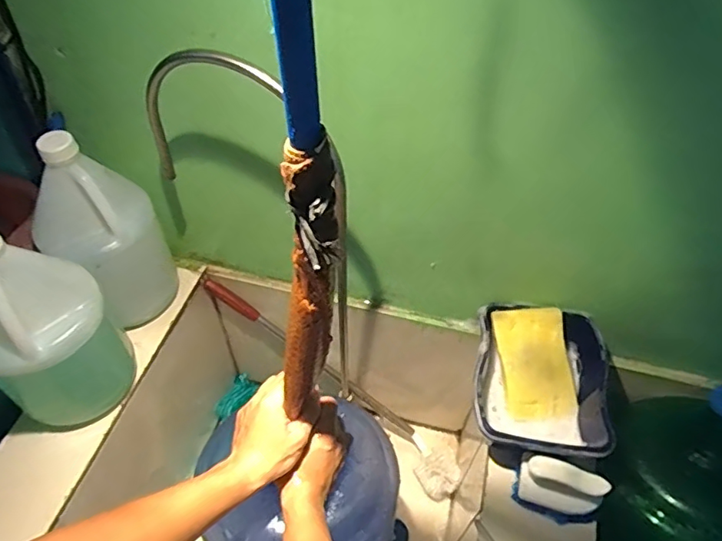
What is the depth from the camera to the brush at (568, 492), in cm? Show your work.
Opposite edges: (516, 470), (600, 506)
Actual size across the view ≈ 10.9 cm
Size in pixels = √((600 − 516)² + (506 − 470)²) = 91 px
Focal length ≈ 530 px
Distance from the camera = focal length × actual size ÷ size in pixels = 530 × 10.9 ÷ 91 = 63.5 cm
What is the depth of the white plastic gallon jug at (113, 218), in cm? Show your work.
Opposite edges: (35, 143), (178, 279)
Actual size across the view ≈ 26.6 cm
Size in pixels = √((178 − 35)² + (279 − 143)²) = 197 px
Distance from the camera = focal length × actual size ÷ size in pixels = 530 × 26.6 ÷ 197 = 71.6 cm
